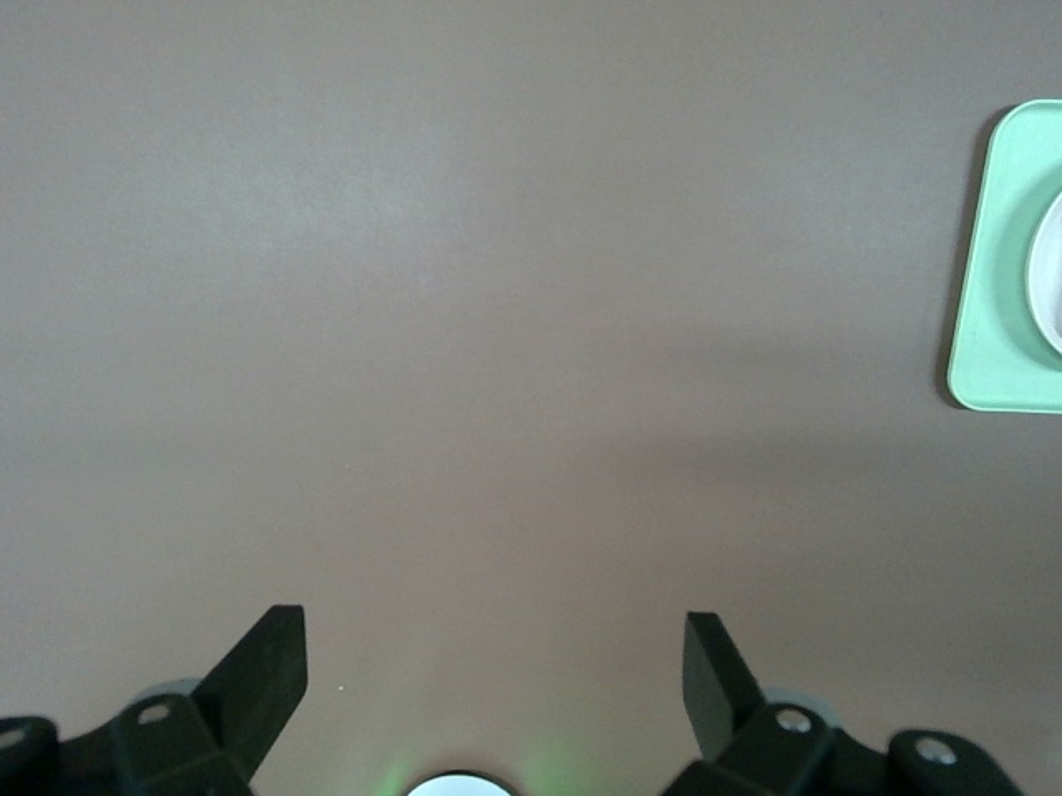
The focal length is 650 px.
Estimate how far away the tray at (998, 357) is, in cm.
56.8
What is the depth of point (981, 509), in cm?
61.5
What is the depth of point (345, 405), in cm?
60.5
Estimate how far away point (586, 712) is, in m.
0.665
